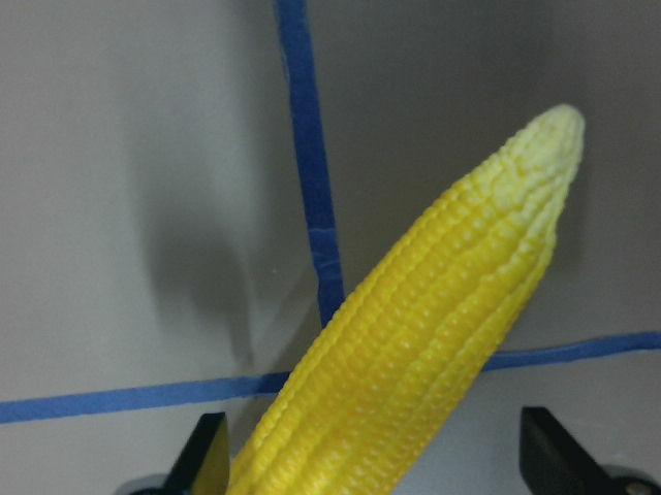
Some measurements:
deeper object, the surface at column 176, row 308 vs the surface at column 493, row 208 = surface at column 176, row 308
the surface at column 73, row 151 depth estimate (centimeters) = 16
range to the surface at column 401, row 175 (centimeters) = 17
more distant of the surface at column 65, row 123 / the surface at column 526, row 237 = surface at column 65, row 123
the surface at column 610, row 333 distance from viewpoint (centimeters) = 18
est. distance the surface at column 65, row 123 to the surface at column 401, row 175 (centimeters) = 12
